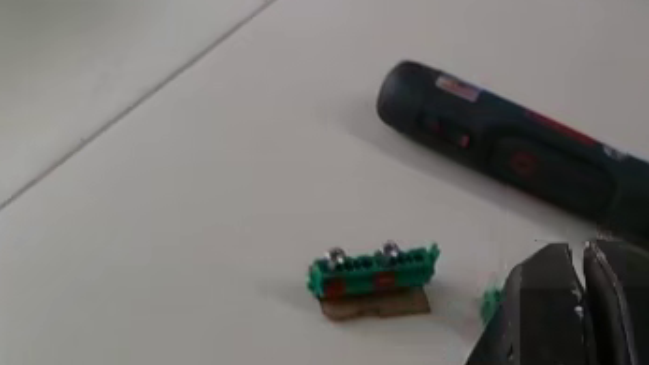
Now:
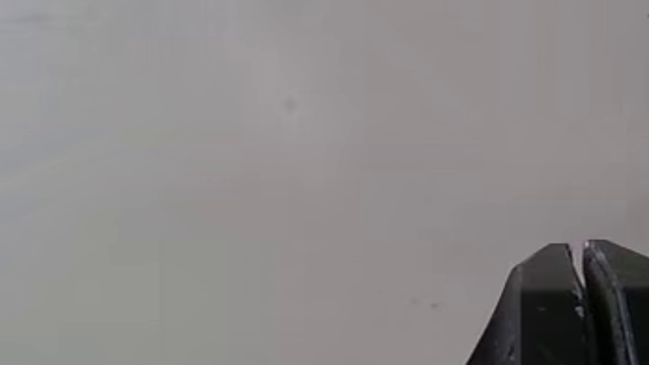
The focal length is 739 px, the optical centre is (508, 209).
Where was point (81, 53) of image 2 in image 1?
out of view
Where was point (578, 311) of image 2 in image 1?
on the gripper
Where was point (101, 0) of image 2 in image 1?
out of view
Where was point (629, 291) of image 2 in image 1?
on the gripper
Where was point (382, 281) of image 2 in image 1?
out of view
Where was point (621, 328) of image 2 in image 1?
on the gripper
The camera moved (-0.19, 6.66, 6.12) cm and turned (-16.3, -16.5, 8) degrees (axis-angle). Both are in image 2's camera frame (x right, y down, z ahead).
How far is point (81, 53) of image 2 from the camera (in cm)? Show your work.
In image 1: out of view, so can't triangulate
Depth ≈ 17.5 cm
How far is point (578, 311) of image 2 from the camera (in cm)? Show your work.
In image 1: it moves with the camera, so can't triangulate
Depth ≈ 7.4 cm
